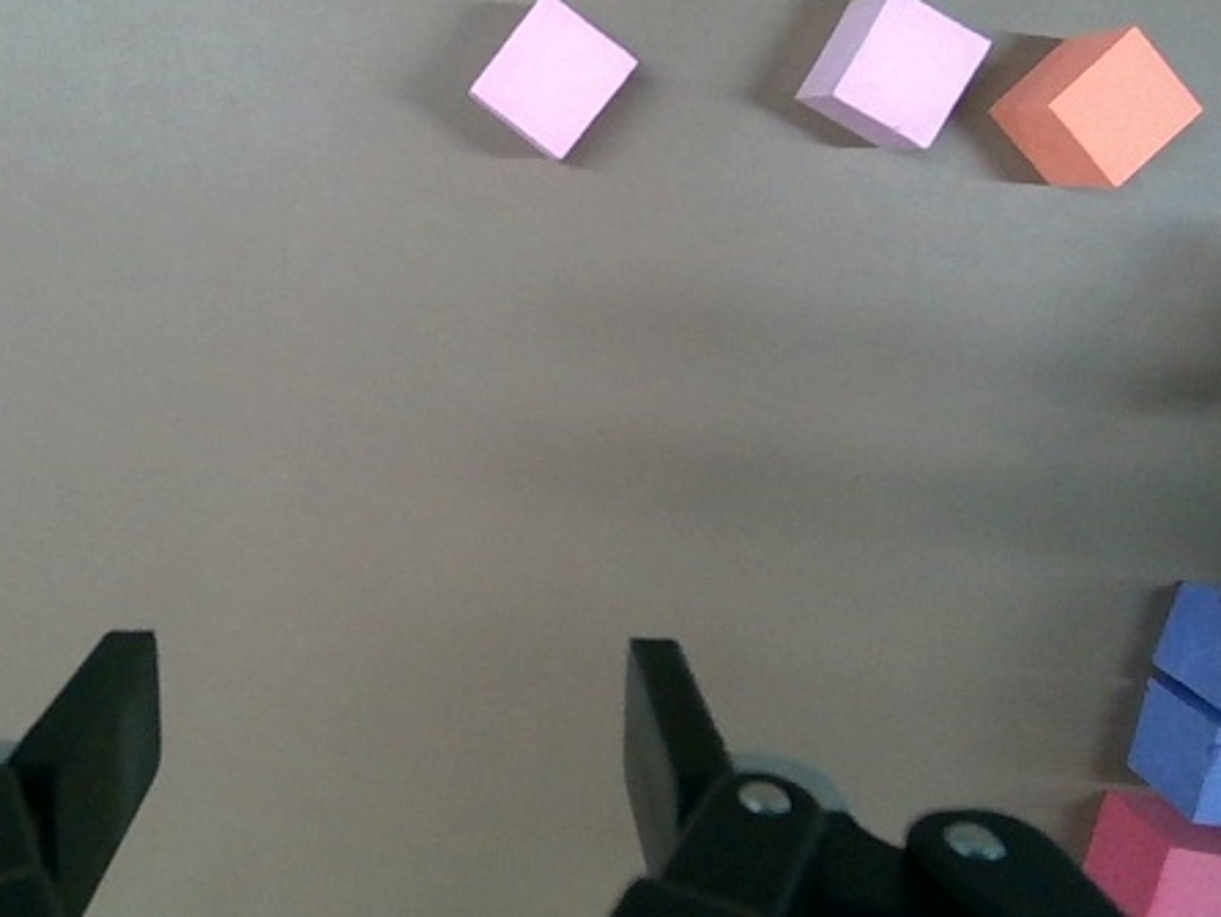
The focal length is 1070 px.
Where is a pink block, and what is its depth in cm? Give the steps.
Location: (554, 75)
Edge pixels: (515, 127), (593, 24)
Size in pixels = √((593 - 515)² + (127 - 24)²) = 129 px
Physical size ≈ 6.5 cm
Distance from the camera = focal length · physical size / size in pixels = 1070 · 6.5 / 129 = 53.9 cm
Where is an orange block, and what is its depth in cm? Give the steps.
Location: (1101, 102)
Edge pixels: (1048, 54), (1145, 163)
Size in pixels = √((1145 - 1048)² + (163 - 54)²) = 146 px
Physical size ≈ 8.0 cm
Distance from the camera = focal length · physical size / size in pixels = 1070 · 8.0 / 146 = 58.6 cm
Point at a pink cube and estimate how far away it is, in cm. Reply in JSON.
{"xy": [1181, 877], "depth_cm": 62.3}
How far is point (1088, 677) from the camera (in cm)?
66.8
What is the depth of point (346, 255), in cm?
61.3
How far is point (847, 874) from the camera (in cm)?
10.7
